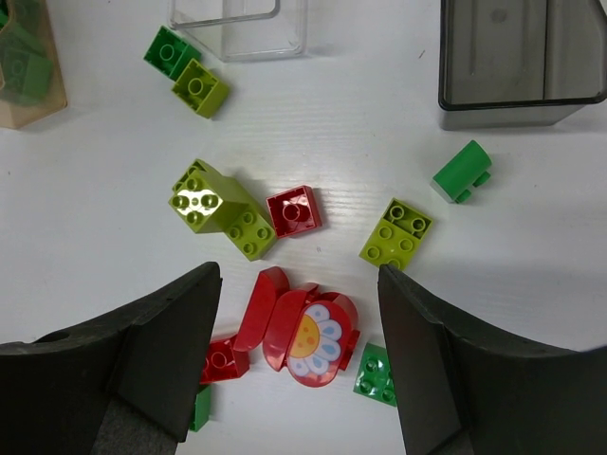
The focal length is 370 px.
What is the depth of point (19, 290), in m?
0.373
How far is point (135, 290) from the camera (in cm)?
33.5
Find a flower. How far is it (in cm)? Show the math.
Location: (315, 348)
Endpoints: (306, 375), (328, 313)
Size in pixels = √((328 - 306)² + (375 - 313)²) = 66 px
Physical size ≈ 4.7 cm
Distance = focal length × physical size / size in pixels = 370 × 4.7 / 66 = 26.3 cm
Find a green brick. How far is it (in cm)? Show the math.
Location: (199, 89)
Endpoints: (181, 74), (220, 106)
Size in pixels = √((220 - 181)² + (106 - 74)²) = 50 px
Physical size ≈ 3.8 cm
Distance = focal length × physical size / size in pixels = 370 × 3.8 / 50 = 28.1 cm
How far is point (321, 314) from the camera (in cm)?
25.6
